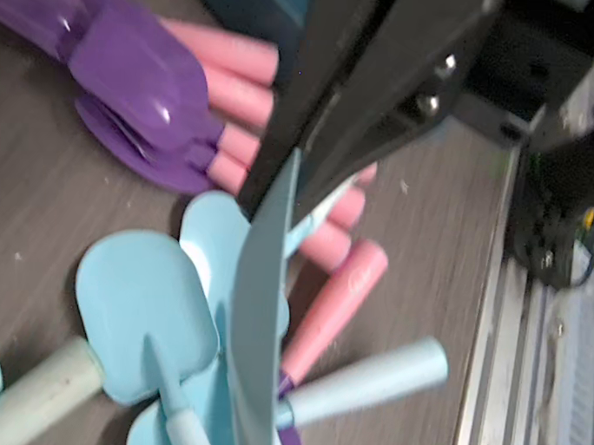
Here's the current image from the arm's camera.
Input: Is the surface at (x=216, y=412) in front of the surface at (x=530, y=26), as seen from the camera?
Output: no
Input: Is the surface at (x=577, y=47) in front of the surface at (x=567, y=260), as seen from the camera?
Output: yes
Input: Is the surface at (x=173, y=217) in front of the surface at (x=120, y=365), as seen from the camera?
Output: no
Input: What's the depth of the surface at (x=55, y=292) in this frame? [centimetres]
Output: 29.8
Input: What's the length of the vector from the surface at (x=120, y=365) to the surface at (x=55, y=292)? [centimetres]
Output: 5.0
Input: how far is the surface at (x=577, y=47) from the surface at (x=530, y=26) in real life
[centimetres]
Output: 1.3
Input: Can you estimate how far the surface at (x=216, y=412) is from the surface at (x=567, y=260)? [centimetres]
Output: 37.5
